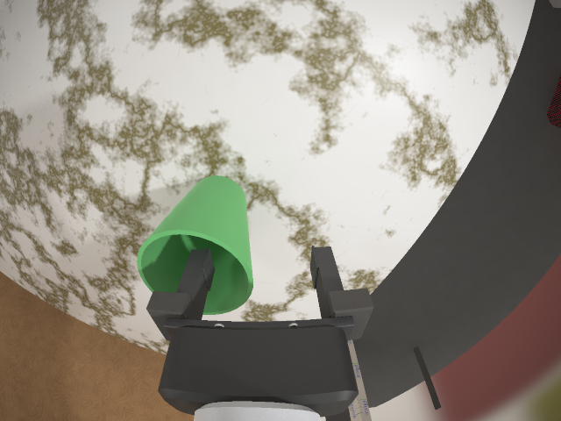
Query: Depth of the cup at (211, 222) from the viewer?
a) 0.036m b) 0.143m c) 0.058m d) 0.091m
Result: b
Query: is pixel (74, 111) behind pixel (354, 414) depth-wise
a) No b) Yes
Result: a
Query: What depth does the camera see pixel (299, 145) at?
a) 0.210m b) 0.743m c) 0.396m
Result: a
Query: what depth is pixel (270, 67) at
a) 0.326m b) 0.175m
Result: b
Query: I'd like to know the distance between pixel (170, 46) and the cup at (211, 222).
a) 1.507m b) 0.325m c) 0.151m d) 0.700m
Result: c
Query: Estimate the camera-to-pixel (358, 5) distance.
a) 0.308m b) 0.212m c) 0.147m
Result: c
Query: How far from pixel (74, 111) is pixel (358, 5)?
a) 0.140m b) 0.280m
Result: b
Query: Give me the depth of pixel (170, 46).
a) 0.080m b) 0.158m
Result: b
